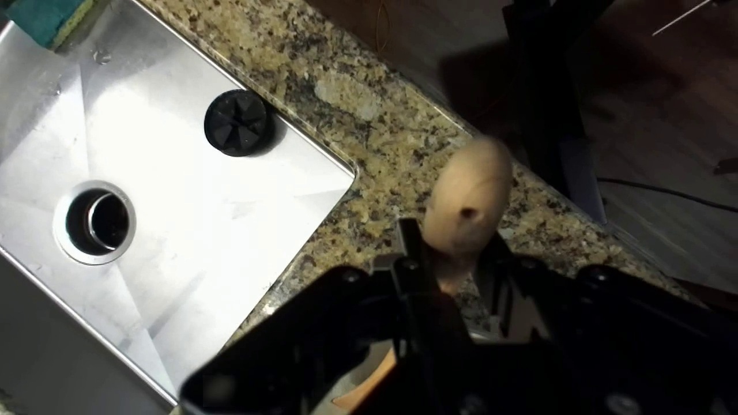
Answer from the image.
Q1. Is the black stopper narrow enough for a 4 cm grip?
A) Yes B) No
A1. B

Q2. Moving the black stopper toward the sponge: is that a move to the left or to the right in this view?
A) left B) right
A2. A

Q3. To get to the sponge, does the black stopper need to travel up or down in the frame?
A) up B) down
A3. A

